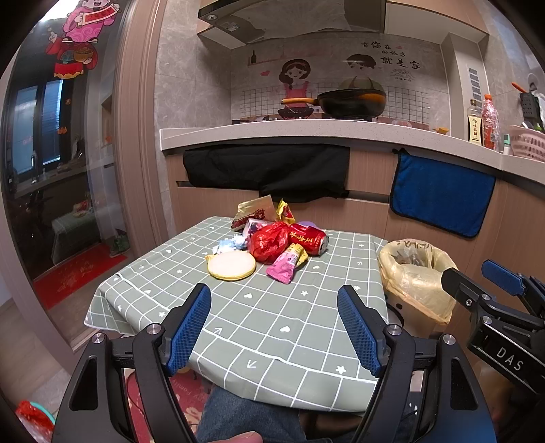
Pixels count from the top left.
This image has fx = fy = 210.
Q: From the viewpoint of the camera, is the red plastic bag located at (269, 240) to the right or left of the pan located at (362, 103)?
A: left
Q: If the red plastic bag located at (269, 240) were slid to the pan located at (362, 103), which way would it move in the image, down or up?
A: up
